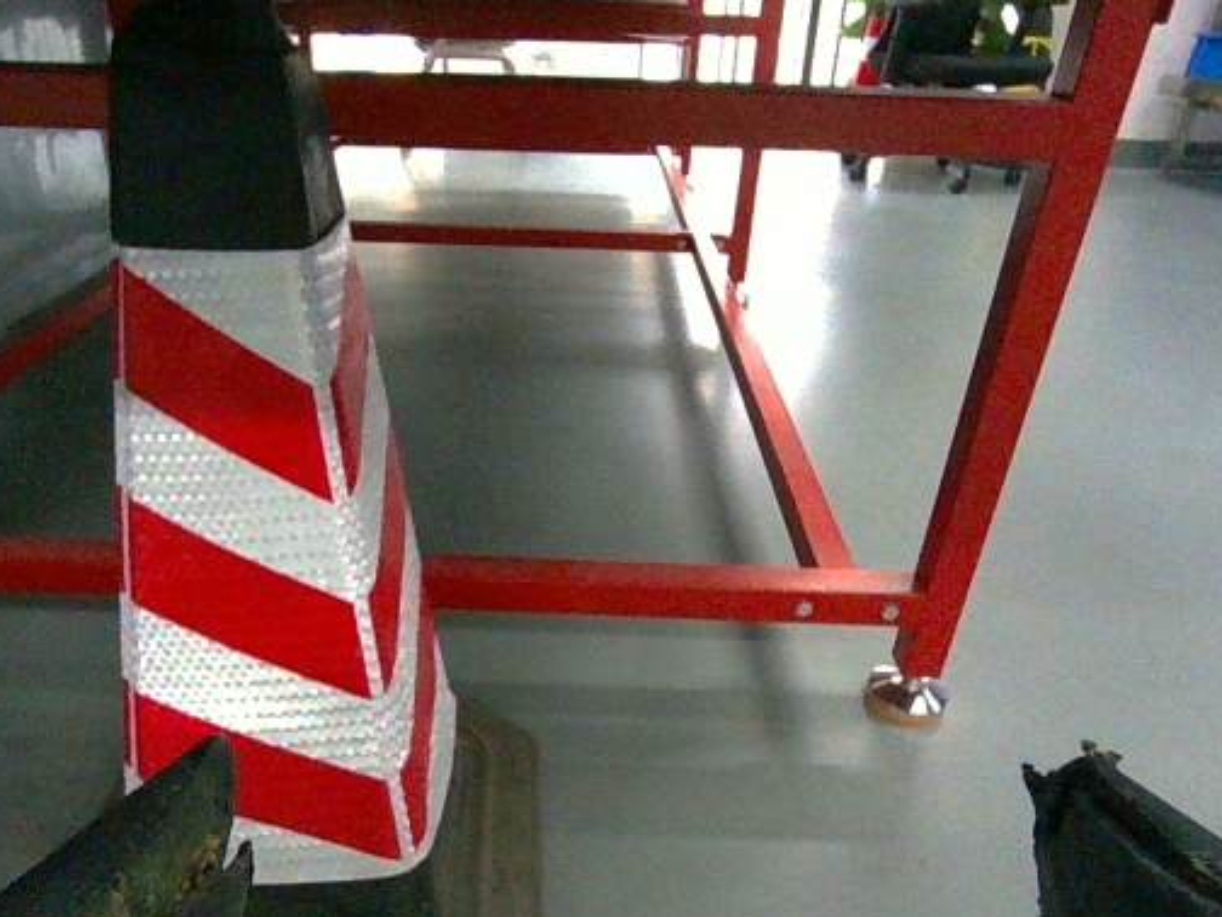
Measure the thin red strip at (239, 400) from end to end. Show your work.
True size ~ 11.7 cm
Edge pixels: (124, 327), (323, 453)
Size in pixels = sqrt((323 - 124)**2 + (453 - 327)**2) = 236 px
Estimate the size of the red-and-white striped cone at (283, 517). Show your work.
True size ~ 51.4 cm
Edge pixels: (265, 11), (296, 882)
Size in pixels = sqrt((296 - 265)**2 + (882 - 11)**2) = 872 px
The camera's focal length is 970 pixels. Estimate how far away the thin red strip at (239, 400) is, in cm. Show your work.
Distance = focal length * true size / size in pixels = 970 * 11.7 / 236 = 48.1 cm
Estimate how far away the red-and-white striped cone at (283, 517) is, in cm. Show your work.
Distance = focal length * true size / size in pixels = 970 * 51.4 / 872 = 57.2 cm
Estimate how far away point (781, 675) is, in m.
0.990
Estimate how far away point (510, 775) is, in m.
0.827
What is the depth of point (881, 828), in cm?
82.0
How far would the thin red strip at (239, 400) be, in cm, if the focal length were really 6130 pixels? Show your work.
Distance = focal length * true size / size in pixels = 6130 * 11.7 / 236 = 303.9 cm
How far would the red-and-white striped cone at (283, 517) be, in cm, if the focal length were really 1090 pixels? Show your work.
Distance = focal length * true size / size in pixels = 1090 * 51.4 / 872 = 64.2 cm
